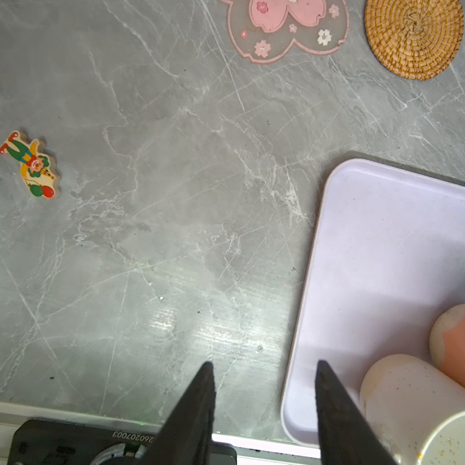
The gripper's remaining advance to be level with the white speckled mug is 1.8 in.
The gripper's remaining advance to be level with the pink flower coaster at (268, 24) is 9.5 in.
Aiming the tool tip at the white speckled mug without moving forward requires 4.6 in to the right and 4.4 in down.
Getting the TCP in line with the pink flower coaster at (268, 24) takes 0.1 in to the right and 5.4 in up.
